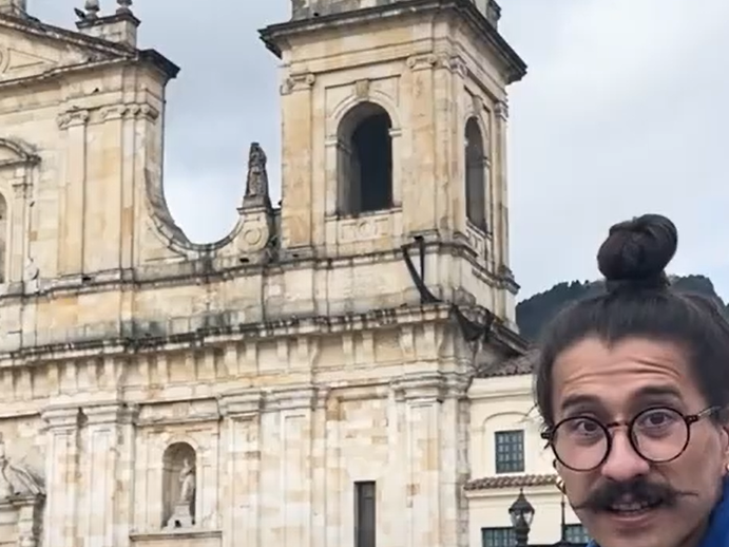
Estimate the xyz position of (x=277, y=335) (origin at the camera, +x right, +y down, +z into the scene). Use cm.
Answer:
(-172, 123, 3296)

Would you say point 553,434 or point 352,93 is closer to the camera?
point 553,434

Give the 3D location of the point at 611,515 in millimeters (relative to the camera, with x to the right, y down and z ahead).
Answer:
(354, 347, 2369)

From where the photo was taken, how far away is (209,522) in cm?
3290

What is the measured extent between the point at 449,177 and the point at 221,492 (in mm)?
7721

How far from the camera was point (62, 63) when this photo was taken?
1445 inches

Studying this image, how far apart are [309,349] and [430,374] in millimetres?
2761

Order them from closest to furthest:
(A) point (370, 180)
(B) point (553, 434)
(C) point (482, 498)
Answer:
(B) point (553, 434) → (C) point (482, 498) → (A) point (370, 180)

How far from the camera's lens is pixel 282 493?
106ft

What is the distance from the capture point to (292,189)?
34.2m

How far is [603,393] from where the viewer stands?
241 centimetres

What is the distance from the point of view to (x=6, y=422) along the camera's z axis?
35501 mm

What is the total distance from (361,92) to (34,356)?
884 centimetres

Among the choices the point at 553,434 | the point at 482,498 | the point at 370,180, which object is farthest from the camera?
the point at 370,180

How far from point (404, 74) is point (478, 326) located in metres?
5.39

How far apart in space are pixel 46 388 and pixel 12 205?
14.7 feet

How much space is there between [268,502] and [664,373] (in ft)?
99.5

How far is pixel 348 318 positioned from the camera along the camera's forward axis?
32.3m

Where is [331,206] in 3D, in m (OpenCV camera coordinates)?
(-0.67, -1.35, 33.75)

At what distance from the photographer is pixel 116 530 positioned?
33493mm

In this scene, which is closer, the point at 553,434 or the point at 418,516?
the point at 553,434

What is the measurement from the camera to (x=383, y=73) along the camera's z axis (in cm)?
3392
